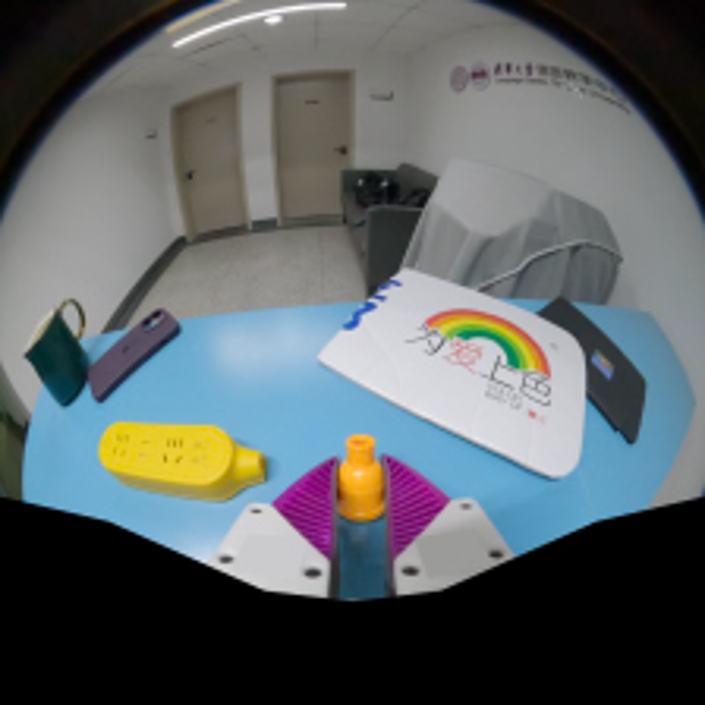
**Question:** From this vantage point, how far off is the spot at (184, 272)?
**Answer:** 2363 millimetres

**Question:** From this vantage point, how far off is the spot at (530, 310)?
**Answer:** 364 millimetres

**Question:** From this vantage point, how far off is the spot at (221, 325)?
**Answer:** 326 millimetres

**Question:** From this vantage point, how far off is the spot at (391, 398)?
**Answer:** 245 millimetres

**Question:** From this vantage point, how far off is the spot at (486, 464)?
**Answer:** 201 millimetres

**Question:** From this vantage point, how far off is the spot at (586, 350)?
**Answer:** 289 millimetres

